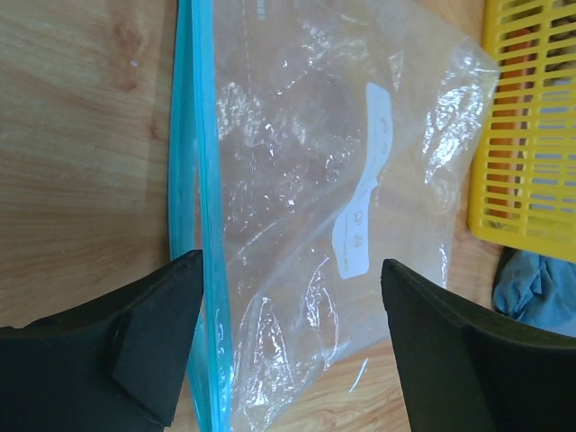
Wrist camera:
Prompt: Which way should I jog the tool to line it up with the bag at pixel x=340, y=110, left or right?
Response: right

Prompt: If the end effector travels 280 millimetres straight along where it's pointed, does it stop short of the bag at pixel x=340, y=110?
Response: no

